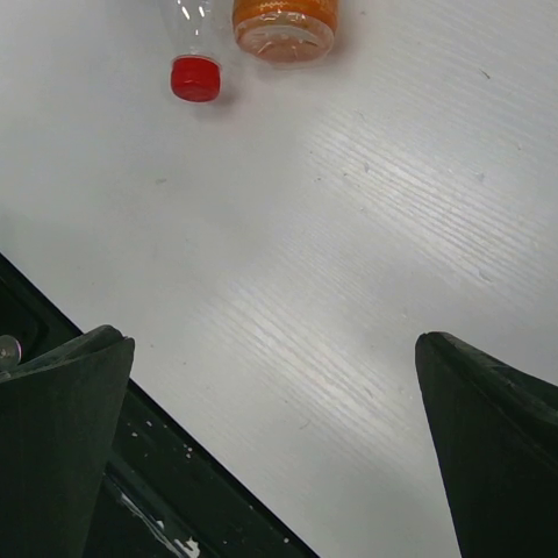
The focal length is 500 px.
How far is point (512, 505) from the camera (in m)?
0.090
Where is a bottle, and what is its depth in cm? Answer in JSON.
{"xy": [285, 28], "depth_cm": 28.9}
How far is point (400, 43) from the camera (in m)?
0.319
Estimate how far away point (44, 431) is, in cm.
9.7
